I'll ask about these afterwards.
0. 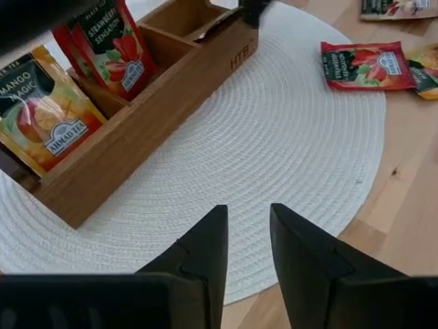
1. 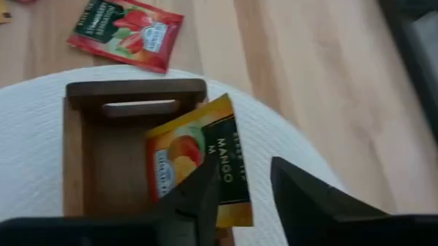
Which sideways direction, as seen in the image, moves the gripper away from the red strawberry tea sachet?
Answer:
Right.
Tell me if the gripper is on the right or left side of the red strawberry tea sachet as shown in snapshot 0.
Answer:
Left.
